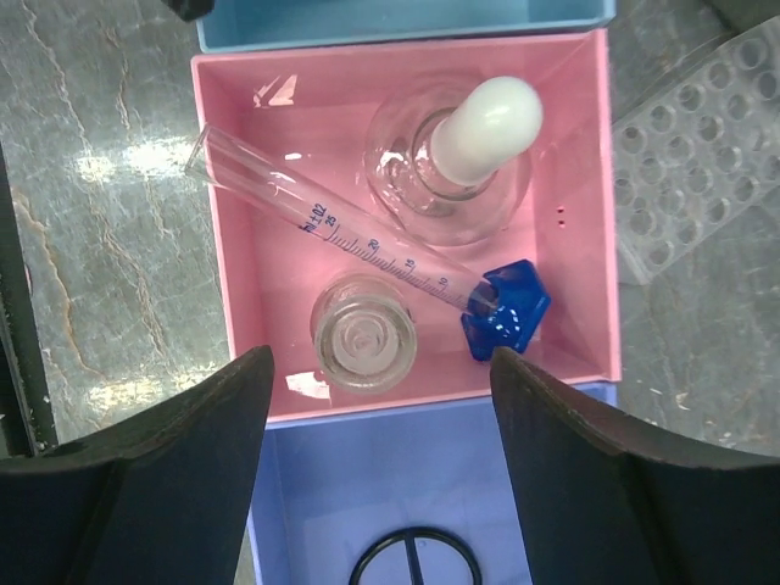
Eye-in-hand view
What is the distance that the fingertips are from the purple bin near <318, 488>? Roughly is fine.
The gap is 16 centimetres.

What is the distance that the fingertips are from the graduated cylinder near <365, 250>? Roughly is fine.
Roughly 7 centimetres.

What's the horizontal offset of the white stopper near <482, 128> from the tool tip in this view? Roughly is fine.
About 3 centimetres right.

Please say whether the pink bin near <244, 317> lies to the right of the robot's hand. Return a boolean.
False

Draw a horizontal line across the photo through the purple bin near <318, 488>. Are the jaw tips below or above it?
The jaw tips appear above the purple bin near <318, 488> in the photo.

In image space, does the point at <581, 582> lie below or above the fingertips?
In the picture, the point at <581, 582> is below the fingertips.

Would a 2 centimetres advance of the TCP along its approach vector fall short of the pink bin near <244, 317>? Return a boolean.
True

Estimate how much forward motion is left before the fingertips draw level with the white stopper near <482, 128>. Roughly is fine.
The white stopper near <482, 128> is 6 centimetres ahead.

